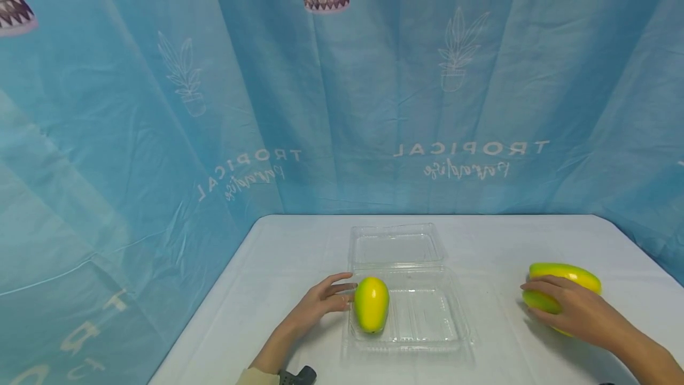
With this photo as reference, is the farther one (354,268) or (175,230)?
(354,268)

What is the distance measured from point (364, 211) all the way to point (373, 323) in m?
0.425

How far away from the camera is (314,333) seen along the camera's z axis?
1.644 feet

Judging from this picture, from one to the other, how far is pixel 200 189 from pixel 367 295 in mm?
439

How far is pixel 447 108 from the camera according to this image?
62.3cm

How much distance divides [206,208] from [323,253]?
31.0cm

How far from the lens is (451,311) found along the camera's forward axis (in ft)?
1.685

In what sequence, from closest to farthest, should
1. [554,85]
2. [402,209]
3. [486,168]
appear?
1. [554,85]
2. [486,168]
3. [402,209]

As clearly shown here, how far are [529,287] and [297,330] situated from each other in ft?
1.423

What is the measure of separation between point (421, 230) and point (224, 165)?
0.560 meters

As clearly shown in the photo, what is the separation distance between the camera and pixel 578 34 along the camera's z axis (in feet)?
1.631

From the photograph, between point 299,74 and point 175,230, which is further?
point 299,74

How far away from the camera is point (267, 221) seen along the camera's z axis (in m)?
0.840

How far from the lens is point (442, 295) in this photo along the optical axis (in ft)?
1.789

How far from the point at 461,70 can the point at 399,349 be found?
2.108 feet

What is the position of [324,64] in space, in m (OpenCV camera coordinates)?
(-0.052, -0.314, 0.574)

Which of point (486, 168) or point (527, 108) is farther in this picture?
point (486, 168)

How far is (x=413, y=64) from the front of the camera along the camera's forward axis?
572mm

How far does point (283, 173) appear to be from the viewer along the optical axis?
76.6cm

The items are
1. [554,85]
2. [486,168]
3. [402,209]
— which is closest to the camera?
[554,85]

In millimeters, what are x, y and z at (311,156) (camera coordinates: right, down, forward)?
(-102, -109, 718)

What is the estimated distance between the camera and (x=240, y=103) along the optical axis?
0.636 meters

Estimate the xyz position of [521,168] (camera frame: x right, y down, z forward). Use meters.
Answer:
(0.449, -0.067, 0.671)
